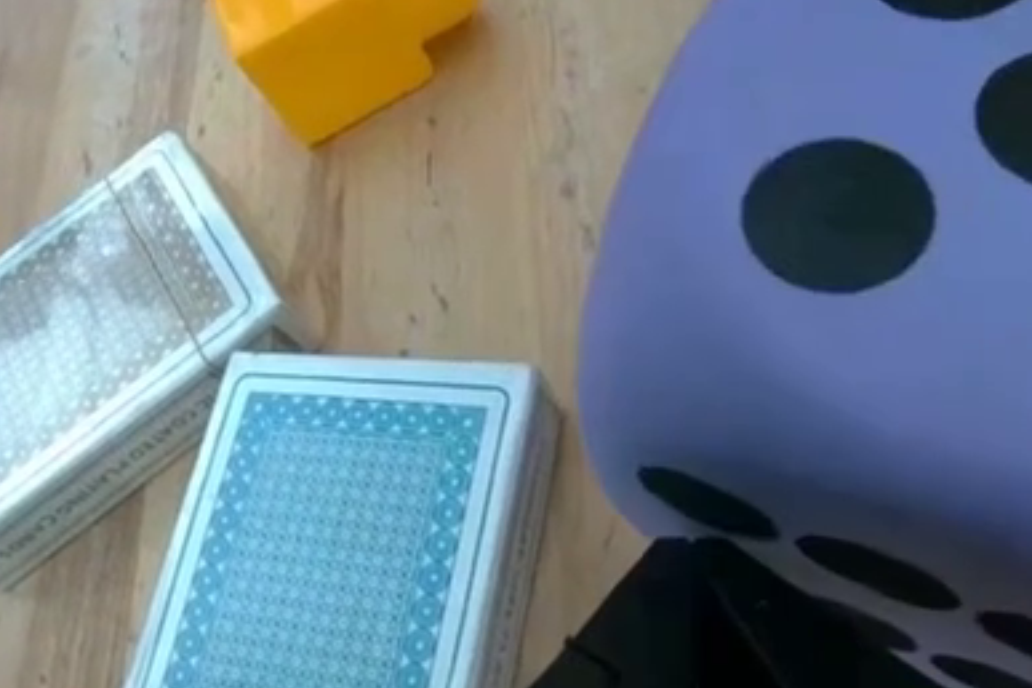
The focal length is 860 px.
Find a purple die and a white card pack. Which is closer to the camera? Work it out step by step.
Purple die: pixel (1017, 324), depth ≈ 7.2 cm
White card pack: pixel (329, 641), depth ≈ 14.4 cm
Depths: 7.2 < 14.4
Answer: purple die
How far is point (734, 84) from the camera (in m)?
0.086
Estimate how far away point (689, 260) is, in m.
0.083
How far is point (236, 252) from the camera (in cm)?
18.2
